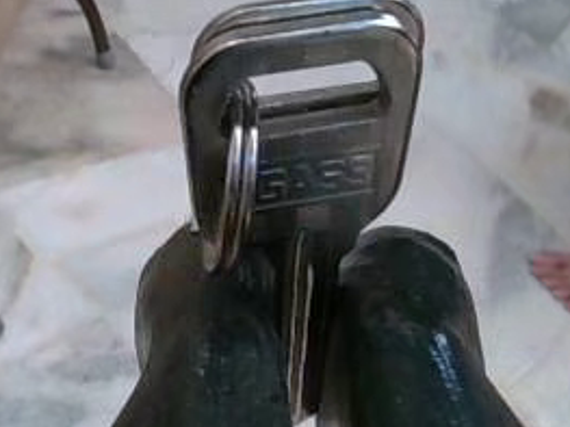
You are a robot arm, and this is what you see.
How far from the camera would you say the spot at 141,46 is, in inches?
Roughly 50.3 in
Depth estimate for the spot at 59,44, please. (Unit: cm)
Roughly 124.2 cm
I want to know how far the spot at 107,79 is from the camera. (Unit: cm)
Roughly 121.9 cm
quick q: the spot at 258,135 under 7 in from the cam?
Yes
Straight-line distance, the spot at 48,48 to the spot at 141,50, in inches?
Roughly 5.2 in
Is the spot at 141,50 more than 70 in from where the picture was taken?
No
